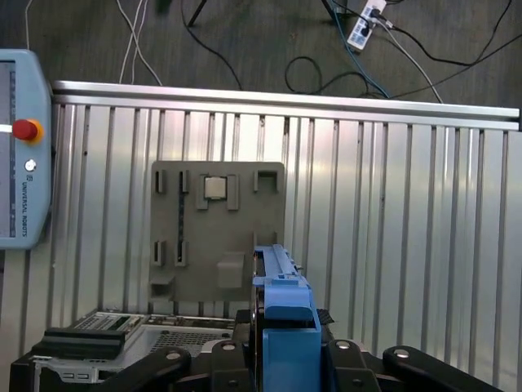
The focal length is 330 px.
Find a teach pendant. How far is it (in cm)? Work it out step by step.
Position in the image: (21, 147)
Opposite edges: (25, 50), (25, 248)
Apparent span = 248 - 50 = 198 px
Actual span ≈ 29.4 cm
Distance = focal length · actual span / apparent span = 330 · 29.4 / 198 = 49.0 cm
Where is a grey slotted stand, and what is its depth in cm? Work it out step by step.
Position in the image: (192, 269)
Opposite edges: (214, 303), (219, 161)
Apparent span = √((219 - 214)² + (303 - 161)²) = 142 px
Actual span ≈ 22.2 cm
Distance = focal length · actual span / apparent span = 330 · 22.2 / 142 = 51.6 cm
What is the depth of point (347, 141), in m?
0.523
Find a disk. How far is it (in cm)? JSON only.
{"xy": [281, 306], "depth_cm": 12.4}
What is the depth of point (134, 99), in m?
0.518
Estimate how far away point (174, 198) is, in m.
0.505
